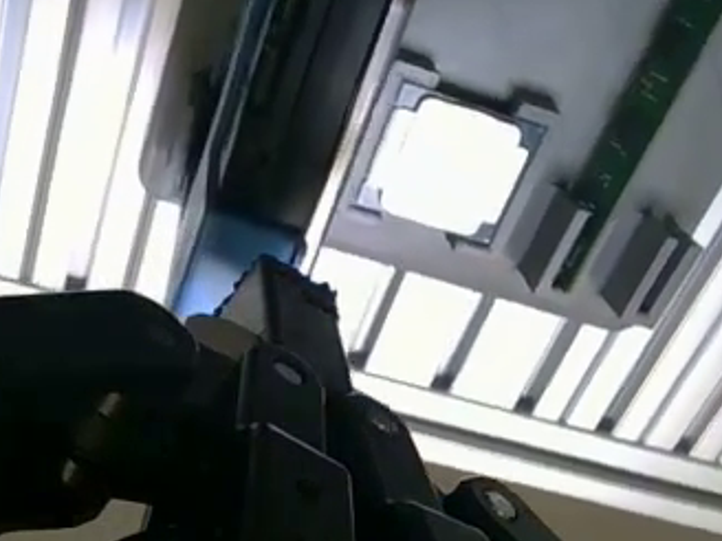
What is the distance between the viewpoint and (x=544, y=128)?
0.315 metres

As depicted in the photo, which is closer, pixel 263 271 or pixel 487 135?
pixel 263 271

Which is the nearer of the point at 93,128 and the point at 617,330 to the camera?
the point at 93,128

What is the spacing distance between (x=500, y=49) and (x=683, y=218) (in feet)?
0.326

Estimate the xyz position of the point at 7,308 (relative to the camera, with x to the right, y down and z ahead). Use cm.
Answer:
(-3.9, 0.4, 9.3)

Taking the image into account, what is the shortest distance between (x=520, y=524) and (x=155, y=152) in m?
0.235

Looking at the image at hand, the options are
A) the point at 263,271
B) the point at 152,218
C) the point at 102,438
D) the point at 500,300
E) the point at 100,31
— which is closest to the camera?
the point at 102,438

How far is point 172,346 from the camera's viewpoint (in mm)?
104

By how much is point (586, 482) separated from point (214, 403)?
1.097 feet

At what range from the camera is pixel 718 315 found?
0.377 m

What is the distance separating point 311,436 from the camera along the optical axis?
0.104 metres

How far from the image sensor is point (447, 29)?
0.305m

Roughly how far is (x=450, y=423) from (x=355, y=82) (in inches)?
10.05

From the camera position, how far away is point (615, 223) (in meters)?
0.342

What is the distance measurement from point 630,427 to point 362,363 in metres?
0.126

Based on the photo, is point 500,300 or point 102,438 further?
point 500,300

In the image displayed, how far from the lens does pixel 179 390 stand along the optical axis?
0.101 m

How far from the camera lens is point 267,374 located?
0.110 meters

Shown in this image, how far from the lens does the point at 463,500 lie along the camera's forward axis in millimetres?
114

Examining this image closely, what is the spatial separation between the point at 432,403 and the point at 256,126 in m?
0.239

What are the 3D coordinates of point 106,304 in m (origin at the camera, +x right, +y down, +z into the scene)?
(-0.031, 0.004, 0.104)

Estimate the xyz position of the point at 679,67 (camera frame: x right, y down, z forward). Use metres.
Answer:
(0.100, -0.064, 0.298)

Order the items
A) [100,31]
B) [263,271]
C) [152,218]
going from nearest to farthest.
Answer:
[263,271]
[100,31]
[152,218]
